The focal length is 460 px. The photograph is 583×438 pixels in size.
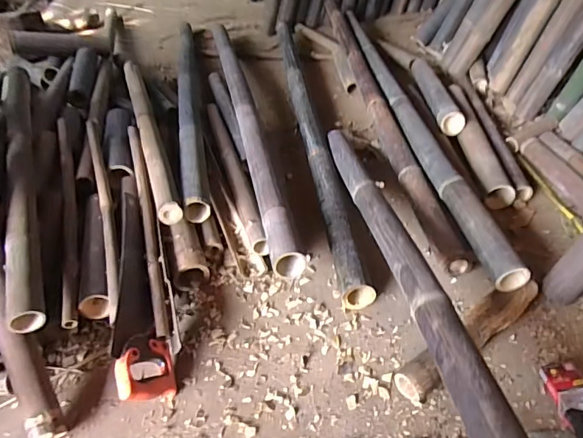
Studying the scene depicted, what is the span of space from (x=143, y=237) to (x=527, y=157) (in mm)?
1044

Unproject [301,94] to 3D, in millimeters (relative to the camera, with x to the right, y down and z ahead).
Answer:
(38, -416, 1538)

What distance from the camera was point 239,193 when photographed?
1.152 metres

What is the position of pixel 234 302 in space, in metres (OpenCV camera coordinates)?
(-0.121, 0.180, 0.978)

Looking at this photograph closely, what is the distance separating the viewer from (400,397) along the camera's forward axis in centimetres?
78.4

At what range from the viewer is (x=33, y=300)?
0.808 m

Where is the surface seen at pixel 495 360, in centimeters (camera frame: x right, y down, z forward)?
(38.1, 26.5, 82.1)

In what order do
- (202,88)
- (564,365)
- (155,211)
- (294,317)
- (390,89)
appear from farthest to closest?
1. (202,88)
2. (390,89)
3. (155,211)
4. (294,317)
5. (564,365)

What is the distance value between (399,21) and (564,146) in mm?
1263

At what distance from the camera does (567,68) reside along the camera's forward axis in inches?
52.42

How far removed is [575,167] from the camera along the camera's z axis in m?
1.160

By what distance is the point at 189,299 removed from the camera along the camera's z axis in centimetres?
98.8

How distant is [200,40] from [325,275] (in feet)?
4.806

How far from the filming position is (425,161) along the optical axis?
3.789 feet

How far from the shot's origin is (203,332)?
92.3 cm

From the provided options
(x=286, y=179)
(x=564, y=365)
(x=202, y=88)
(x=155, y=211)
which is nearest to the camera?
(x=564, y=365)

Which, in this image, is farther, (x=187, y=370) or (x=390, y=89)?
(x=390, y=89)

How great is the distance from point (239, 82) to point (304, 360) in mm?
986

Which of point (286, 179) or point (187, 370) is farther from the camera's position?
point (286, 179)

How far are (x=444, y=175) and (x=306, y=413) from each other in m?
0.644

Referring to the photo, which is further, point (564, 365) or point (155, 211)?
point (155, 211)

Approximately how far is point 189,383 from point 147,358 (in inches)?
3.45

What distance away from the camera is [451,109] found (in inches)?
51.50
